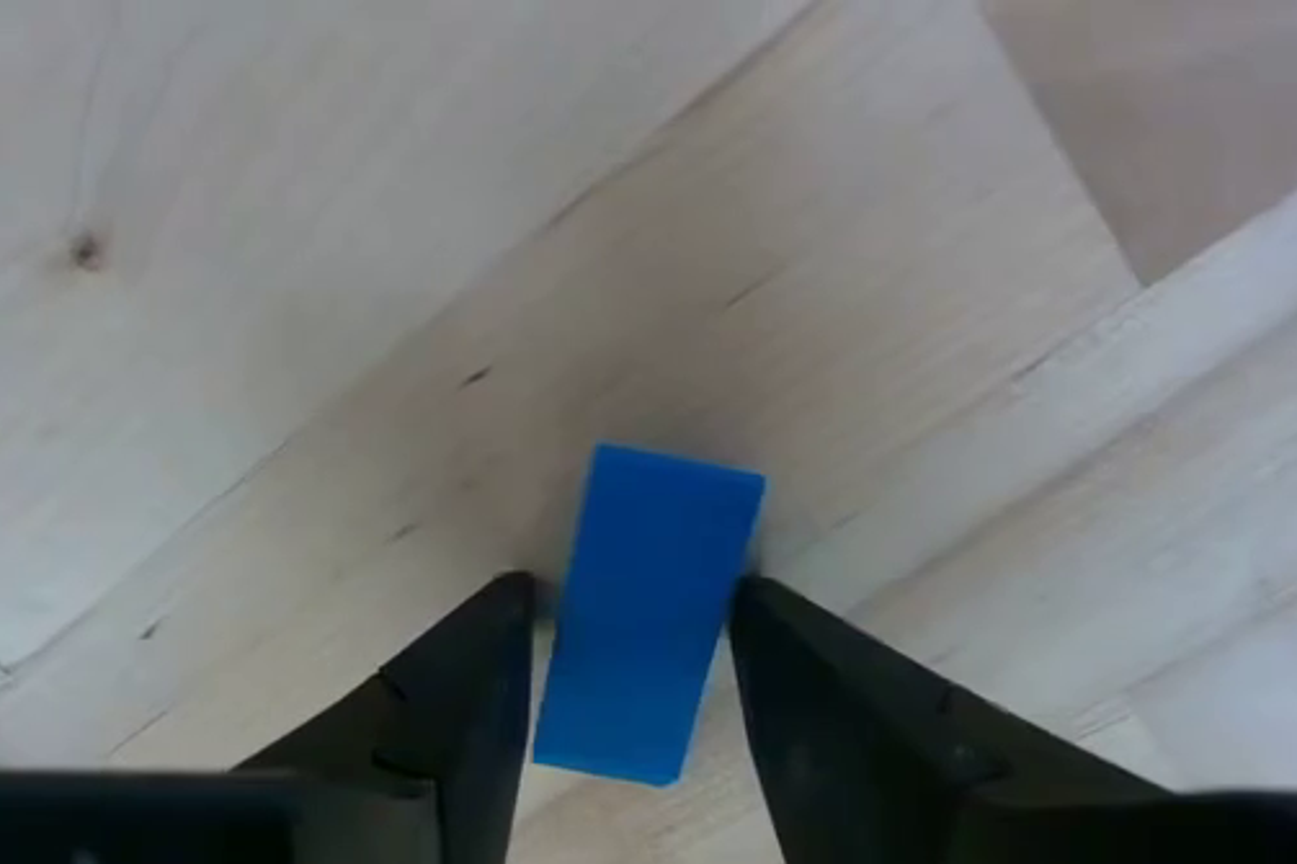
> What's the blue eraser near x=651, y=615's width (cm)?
1.9cm
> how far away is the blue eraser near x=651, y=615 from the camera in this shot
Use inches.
3.8in
